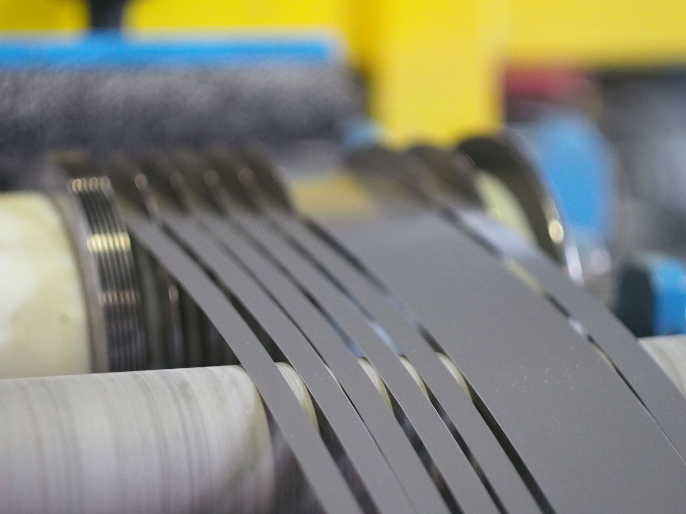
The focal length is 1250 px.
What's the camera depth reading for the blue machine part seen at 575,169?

about 8.8ft

